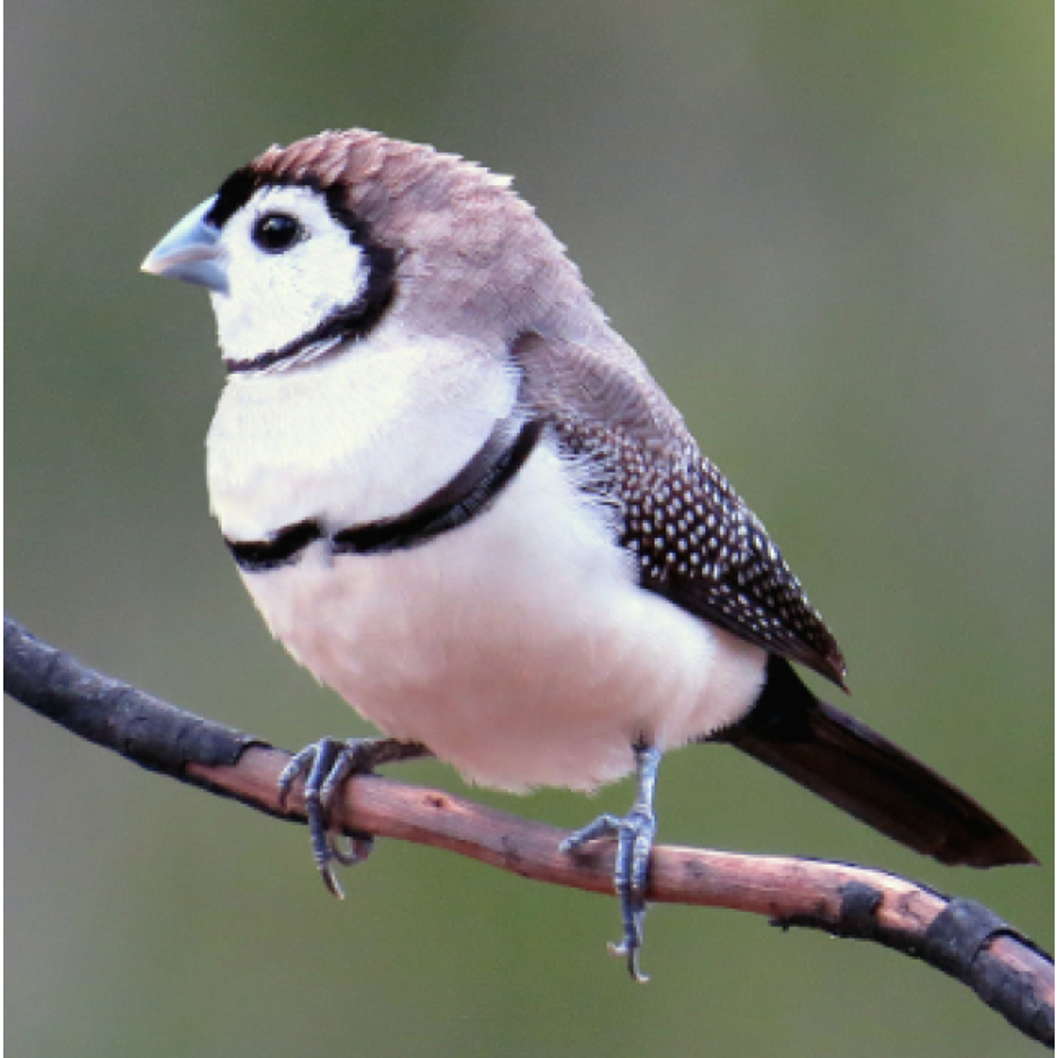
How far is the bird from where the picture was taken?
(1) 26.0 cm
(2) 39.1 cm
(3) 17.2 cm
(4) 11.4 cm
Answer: 1
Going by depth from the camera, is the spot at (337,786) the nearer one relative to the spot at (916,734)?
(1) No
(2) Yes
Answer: 2
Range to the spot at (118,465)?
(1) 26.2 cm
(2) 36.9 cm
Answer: 2
